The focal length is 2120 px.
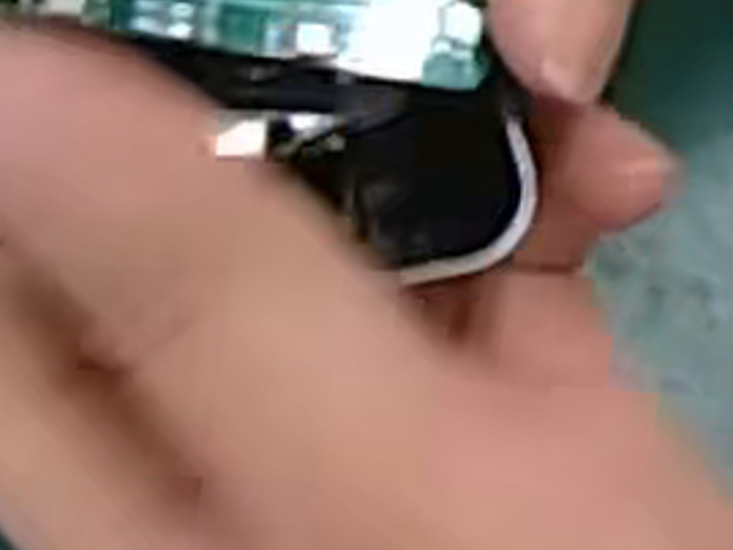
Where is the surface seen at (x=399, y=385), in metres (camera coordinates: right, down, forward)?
(0.003, 0.008, 0.163)

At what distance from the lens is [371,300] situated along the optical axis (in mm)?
166

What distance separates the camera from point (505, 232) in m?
0.192

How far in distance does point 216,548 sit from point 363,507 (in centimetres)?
1.7

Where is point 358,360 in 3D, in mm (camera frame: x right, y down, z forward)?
(-1, 7, 164)

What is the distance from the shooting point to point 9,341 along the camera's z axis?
0.194 metres

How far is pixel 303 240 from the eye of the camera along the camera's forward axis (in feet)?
0.551

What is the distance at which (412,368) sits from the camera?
0.164m

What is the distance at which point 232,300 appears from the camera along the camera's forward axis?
165 millimetres

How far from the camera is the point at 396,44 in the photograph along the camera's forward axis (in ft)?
0.627

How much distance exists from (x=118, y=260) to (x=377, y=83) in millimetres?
35

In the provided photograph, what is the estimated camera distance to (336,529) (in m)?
0.163

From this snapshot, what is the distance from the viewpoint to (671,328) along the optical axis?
0.908 feet

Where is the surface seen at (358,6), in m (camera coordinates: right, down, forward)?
(-0.001, -0.024, 0.191)
